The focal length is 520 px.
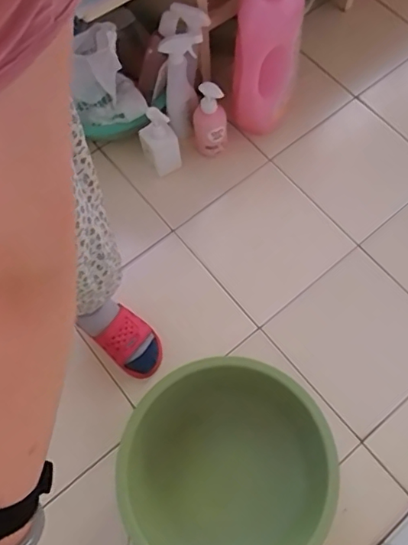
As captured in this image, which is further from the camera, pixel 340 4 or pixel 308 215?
pixel 340 4

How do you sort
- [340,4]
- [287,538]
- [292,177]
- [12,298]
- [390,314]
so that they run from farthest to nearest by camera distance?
[340,4]
[292,177]
[390,314]
[287,538]
[12,298]

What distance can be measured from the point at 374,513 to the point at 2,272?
89.7 cm

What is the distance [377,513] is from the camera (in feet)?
3.044

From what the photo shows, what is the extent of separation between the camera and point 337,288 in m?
1.094

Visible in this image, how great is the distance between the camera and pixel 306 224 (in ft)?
3.715

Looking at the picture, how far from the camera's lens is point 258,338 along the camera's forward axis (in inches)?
41.31

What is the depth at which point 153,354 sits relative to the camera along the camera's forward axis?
1029mm

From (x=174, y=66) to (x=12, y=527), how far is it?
0.914 m

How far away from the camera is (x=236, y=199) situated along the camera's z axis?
116.4 cm

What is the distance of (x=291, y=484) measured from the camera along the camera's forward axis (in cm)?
90.2

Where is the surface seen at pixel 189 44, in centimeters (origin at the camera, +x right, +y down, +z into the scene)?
(-2.8, -44.1, 98.9)

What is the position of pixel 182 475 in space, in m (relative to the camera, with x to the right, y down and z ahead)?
(-0.039, 0.376, 0.968)

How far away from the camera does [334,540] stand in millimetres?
927

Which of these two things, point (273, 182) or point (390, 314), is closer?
point (390, 314)

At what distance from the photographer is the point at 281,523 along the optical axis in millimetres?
872

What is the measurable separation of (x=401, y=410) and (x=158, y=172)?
708 mm

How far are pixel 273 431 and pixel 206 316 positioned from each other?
274 mm

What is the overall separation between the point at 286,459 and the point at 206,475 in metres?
0.153

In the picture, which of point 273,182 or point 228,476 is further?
point 273,182

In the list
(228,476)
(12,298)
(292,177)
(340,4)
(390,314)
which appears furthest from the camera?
(340,4)

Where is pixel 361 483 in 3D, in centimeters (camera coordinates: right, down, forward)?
(29.2, 38.8, 94.8)

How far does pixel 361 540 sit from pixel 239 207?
0.701m
